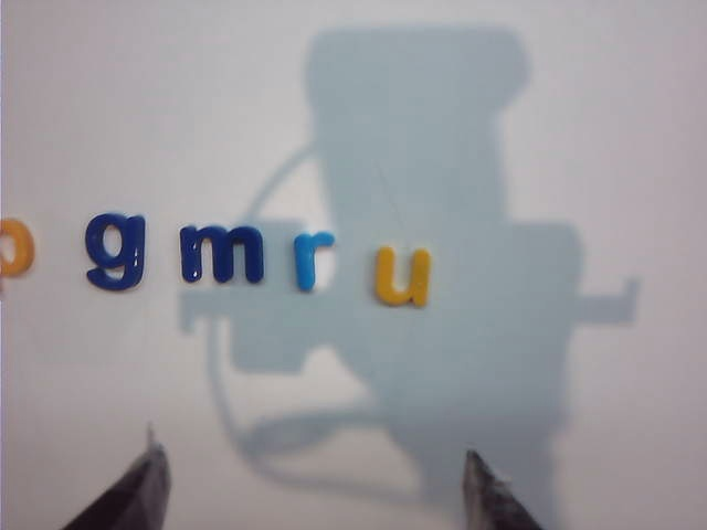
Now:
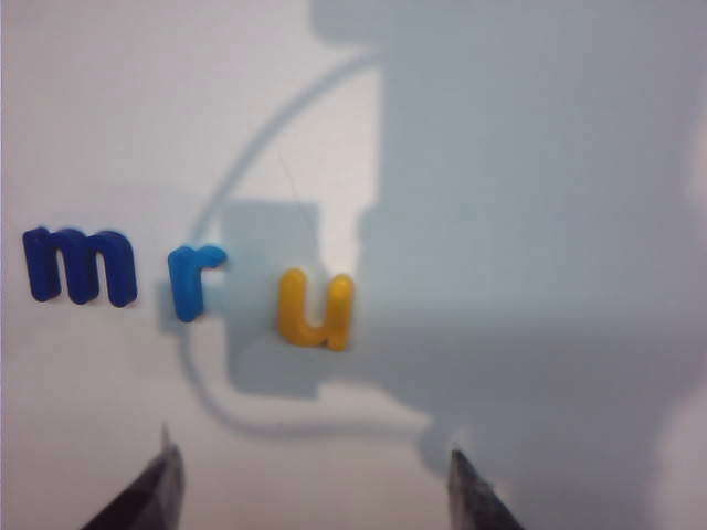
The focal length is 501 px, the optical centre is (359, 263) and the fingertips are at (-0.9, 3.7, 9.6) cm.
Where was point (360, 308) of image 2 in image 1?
[436, 274]
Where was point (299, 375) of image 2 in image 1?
[390, 327]
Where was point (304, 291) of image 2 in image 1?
[393, 263]
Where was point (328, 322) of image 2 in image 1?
[413, 284]
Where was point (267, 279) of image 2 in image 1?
[364, 255]
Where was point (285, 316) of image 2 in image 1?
[379, 282]
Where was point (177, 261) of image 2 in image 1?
[299, 244]
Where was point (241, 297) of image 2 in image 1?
[344, 270]
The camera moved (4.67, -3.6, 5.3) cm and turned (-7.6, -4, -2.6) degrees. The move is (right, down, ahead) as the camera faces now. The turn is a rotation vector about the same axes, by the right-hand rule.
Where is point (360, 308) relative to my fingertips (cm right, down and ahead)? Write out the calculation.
Same point in image 1: (436, 274)
Lens distortion: small
Without the rotation = (436, 274) rotated by (7.6, 4, 2.6) degrees = (474, 211)
Shift in x = 474 − 360 = 114 px
Pixels from centre = 474 − 359 = 115 px
Depth = (focal length × move right − pixels from centre × move ahead) ÷ shift = (501 × 4.67 − 115 × 5.3) ÷ 114 = (2339.67 − 609.5) ÷ 114 = 1730.17 ÷ 114 = 15.2 cm
Right of the camera = (x − centre x) × depth ÷ focal length = (360 − 359) × 15.2 ÷ 501 = 0.0 cm
Down from the camera = (y − centre y) × depth ÷ focal length = (308 − 263) × 15.2 ÷ 501 = 1.4 cm
Offset = (right, down, depth) − fingertips = (0.0, 1.4, 15.2) − (-0.9, 3.7, 9.6) = (0.9, -2.3, 5.6) cm
Between the fingers? no
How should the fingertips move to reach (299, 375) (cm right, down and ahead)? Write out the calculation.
Same point in image 1: (390, 327)
Lens distortion: small
Without the rotation = (390, 327) rotated by (7.6, 4, 2.6) degrees = (424, 263)
Shift in x = 424 − 299 = 125 px
Pixels from centre = 424 − 359 = 65 px
Depth = (focal length × move right − pixels from centre × move ahead) ÷ shift = (501 × 4.67 − 65 × 5.3) ÷ 125 = (2339.67 − 344.5) ÷ 125 = 1995.17 ÷ 125 = 16.0 cm
Right of the camera = (x − centre x) × depth ÷ focal length = (299 − 359) × 16.0 ÷ 501 = -1.9 cm
Down from the camera = (y − centre y) × depth ÷ focal length = (375 − 263) × 16.0 ÷ 501 = 3.6 cm
Offset = (right, down, depth) − fingertips = (-1.9, 3.6, 16.0) − (-0.9, 3.7, 9.6) = (-1.0, -0.1, 6.4) cm
Between the fingers? no
